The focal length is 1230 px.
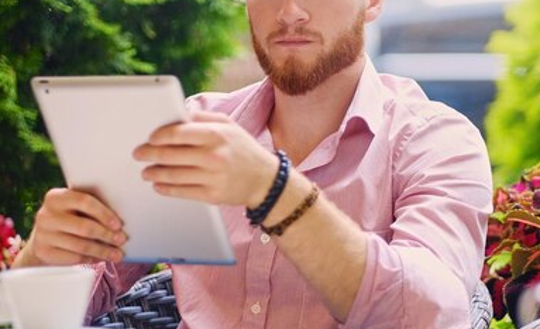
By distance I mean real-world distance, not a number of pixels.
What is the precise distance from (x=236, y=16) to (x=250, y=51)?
1.31ft

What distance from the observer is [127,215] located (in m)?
1.61

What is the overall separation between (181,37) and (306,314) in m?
2.38

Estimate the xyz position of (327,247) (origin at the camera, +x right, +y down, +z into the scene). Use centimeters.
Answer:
(8, 11, 165)

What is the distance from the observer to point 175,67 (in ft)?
13.8

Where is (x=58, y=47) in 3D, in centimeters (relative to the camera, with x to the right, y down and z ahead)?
(-69, -38, 400)

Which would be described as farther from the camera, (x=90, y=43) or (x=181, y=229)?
(x=90, y=43)

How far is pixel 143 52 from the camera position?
418 centimetres

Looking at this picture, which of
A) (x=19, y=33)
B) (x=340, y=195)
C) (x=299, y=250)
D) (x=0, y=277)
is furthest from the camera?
(x=19, y=33)

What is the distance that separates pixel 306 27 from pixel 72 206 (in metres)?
0.61

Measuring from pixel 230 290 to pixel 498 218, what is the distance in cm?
80

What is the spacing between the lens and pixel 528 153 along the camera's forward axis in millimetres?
3889

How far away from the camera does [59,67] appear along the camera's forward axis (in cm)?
403

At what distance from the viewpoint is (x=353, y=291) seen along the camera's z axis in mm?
1700

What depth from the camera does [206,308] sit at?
2.01 m

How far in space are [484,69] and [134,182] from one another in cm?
379

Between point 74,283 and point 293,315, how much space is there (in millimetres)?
615

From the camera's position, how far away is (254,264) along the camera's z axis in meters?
1.98

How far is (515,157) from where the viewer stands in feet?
12.8

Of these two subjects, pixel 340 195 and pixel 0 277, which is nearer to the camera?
pixel 0 277

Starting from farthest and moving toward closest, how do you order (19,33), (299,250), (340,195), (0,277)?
(19,33) > (340,195) > (299,250) > (0,277)

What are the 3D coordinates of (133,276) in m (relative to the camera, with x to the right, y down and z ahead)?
(-0.23, 0.19, 2.10)

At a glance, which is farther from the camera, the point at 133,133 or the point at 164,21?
the point at 164,21
